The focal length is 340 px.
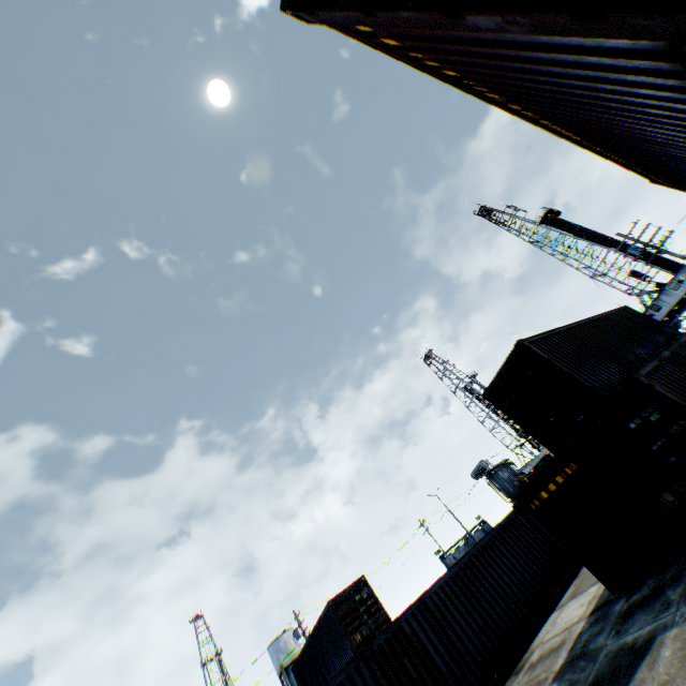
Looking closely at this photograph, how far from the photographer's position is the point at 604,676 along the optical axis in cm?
626

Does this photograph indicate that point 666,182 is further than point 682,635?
Yes

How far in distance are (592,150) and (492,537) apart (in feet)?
45.7

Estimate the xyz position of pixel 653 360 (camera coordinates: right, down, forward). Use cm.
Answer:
(828, 47, 916)

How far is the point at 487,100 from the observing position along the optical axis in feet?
14.5

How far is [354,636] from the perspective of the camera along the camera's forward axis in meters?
17.6

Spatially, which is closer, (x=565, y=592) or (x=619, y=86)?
(x=619, y=86)

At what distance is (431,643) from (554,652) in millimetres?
3445

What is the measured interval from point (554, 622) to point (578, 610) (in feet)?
4.61

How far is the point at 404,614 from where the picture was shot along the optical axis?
11039 millimetres

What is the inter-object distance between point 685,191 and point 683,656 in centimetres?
1074

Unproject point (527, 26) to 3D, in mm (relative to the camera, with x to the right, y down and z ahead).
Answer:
(865, -1483, 1605)

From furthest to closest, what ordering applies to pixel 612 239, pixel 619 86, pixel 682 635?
pixel 612 239
pixel 682 635
pixel 619 86

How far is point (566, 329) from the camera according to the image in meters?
13.6

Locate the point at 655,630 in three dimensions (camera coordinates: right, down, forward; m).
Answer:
(5.58, 5.14, 6.12)

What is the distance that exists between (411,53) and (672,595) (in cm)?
1008

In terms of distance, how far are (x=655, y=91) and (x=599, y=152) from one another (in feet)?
18.9

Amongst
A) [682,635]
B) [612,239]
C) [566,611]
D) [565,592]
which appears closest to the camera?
[682,635]

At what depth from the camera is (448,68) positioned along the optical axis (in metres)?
3.30

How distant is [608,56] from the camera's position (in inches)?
73.0

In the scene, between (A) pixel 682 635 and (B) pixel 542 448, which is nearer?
(A) pixel 682 635

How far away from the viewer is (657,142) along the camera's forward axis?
12.7ft

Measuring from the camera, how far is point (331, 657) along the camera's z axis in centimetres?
1942
